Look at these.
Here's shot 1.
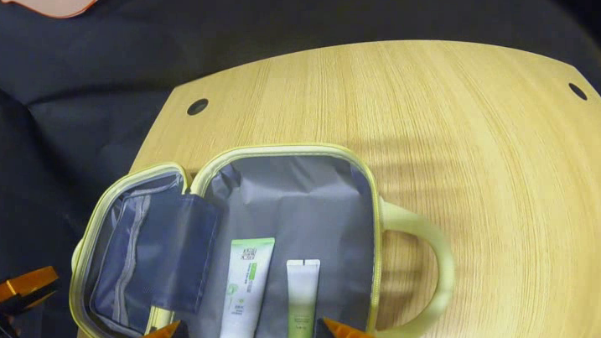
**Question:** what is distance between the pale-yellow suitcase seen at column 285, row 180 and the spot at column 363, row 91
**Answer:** The pale-yellow suitcase seen at column 285, row 180 and the spot at column 363, row 91 sit about 23 centimeters from each other.

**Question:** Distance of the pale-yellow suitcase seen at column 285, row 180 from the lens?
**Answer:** The camera depth at the pale-yellow suitcase seen at column 285, row 180 is 33 centimeters.

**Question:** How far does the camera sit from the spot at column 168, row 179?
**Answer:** The photo places the spot at column 168, row 179 at a depth of 36 centimeters.

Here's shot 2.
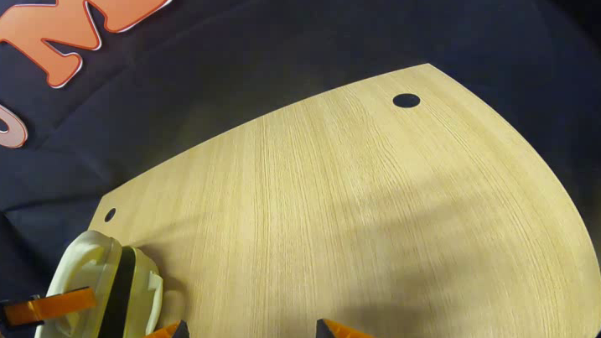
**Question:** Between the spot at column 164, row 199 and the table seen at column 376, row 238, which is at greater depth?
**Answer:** Comparing how far the spot at column 164, row 199 and the table seen at column 376, row 238 are from the camera, the farther is the spot at column 164, row 199.

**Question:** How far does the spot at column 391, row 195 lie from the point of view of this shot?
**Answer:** In this image, the depth of the spot at column 391, row 195 is roughly 36 centimeters.

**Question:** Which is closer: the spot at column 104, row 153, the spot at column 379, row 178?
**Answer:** Comparing how far the spot at column 104, row 153 and the spot at column 379, row 178 are from the camera, the nearer is the spot at column 379, row 178.

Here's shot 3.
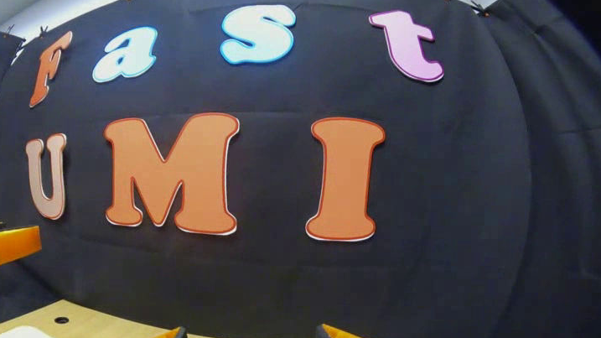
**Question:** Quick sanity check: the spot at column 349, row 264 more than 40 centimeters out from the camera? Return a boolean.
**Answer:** True

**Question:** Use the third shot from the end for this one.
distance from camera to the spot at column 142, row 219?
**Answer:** The camera depth at the spot at column 142, row 219 is 35 centimeters.

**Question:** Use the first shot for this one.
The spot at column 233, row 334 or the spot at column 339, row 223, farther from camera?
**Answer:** Between the spot at column 233, row 334 and the spot at column 339, row 223, the greater distance from the camera belongs to the spot at column 339, row 223.

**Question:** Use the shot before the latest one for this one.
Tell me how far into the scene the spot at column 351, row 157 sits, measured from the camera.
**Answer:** Seen from the camera, the spot at column 351, row 157 lies at a depth of 44 centimeters.

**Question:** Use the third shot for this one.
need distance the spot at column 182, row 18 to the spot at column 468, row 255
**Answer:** Taking depth into account, the spot at column 182, row 18 and the spot at column 468, row 255 are 102 centimeters apart.

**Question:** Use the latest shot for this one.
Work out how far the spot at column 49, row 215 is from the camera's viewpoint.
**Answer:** The z-distance from the camera to the spot at column 49, row 215 is 56 centimeters.

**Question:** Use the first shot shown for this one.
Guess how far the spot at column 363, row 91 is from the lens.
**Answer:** The z-distance from the camera to the spot at column 363, row 91 is 43 centimeters.

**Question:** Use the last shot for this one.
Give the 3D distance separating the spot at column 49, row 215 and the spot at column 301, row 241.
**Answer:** In the real scene, the spot at column 49, row 215 and the spot at column 301, row 241 are separated by 78 centimeters, point to point.

